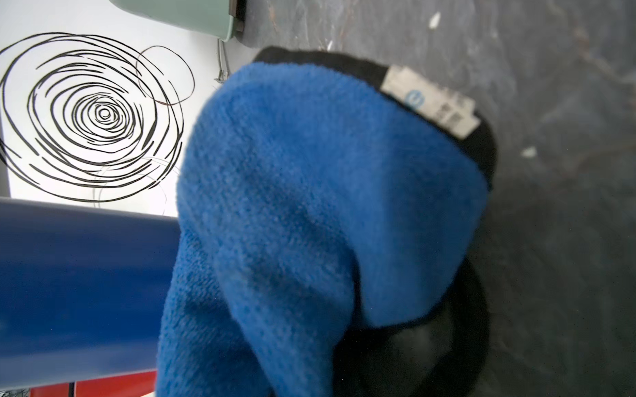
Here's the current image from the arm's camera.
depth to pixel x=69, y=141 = 18 inches.
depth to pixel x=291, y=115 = 2 inches.
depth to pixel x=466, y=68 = 3 inches.
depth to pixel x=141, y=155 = 20 inches.
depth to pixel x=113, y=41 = 19 inches.
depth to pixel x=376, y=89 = 2 inches.
